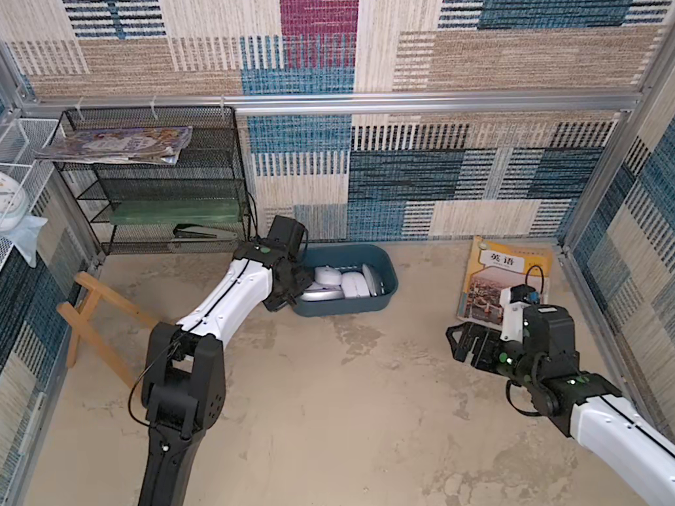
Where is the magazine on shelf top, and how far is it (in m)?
(116, 141), 0.918 m
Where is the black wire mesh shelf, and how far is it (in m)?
(197, 203), 1.138 m
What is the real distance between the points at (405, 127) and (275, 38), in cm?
32.0
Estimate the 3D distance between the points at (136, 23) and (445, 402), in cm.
88.0
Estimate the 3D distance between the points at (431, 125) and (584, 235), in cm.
49.6
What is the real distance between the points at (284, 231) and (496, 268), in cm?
57.5
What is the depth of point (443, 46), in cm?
89.0
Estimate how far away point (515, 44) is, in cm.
89.3
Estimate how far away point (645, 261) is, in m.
0.99
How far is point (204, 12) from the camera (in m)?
0.83
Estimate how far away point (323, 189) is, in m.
1.15
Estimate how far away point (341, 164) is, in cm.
109.5
